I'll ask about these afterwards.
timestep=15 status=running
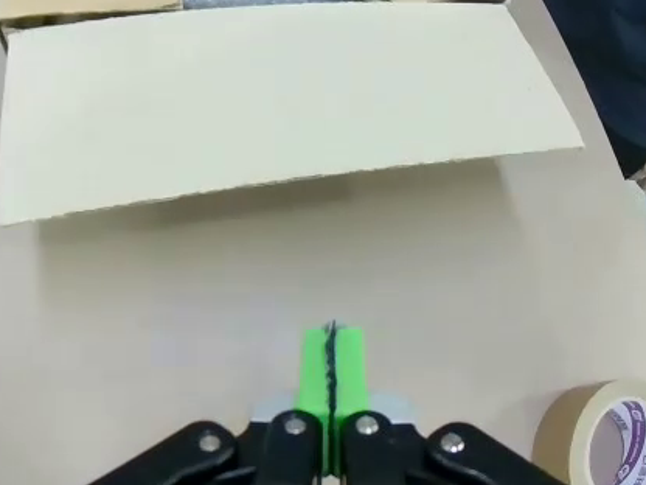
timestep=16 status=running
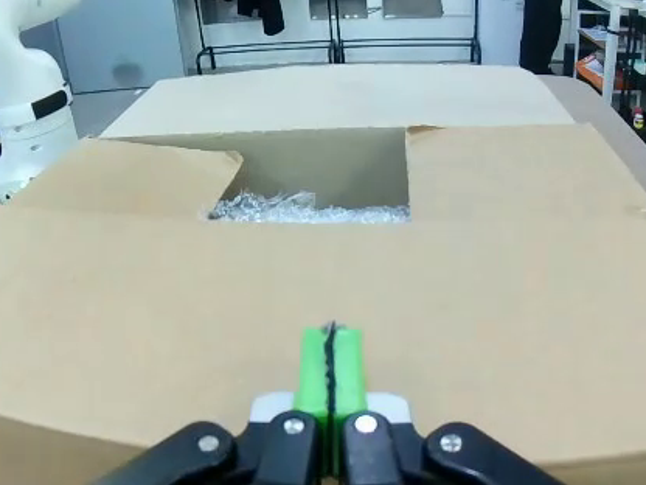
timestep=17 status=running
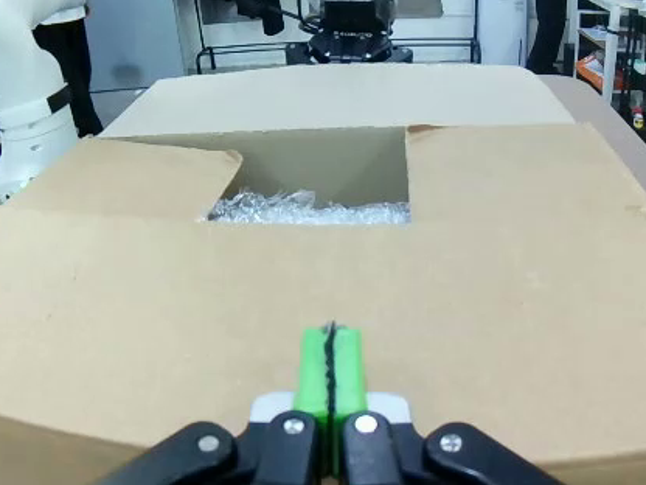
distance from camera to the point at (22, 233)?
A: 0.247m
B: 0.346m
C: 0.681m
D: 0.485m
A
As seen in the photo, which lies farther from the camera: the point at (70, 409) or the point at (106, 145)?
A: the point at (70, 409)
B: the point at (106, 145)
B
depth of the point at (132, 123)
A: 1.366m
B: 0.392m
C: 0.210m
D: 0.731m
B
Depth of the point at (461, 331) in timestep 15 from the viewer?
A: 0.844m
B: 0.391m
B
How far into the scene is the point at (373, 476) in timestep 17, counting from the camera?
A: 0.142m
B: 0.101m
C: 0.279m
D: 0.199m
B
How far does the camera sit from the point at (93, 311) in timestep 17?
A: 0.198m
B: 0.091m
A
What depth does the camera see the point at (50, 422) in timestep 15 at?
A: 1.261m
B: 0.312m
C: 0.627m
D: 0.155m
B
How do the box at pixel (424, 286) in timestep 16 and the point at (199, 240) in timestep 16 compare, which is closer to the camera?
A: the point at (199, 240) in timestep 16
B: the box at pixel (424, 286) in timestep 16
B
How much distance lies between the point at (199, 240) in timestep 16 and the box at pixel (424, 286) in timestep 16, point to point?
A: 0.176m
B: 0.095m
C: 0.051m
B
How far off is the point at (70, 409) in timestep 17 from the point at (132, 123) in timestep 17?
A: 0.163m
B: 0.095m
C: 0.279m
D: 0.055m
C
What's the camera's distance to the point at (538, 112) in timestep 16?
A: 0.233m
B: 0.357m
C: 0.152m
B
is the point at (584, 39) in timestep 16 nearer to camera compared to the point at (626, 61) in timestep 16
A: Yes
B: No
B
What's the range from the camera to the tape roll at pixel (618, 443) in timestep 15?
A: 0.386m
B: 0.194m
A
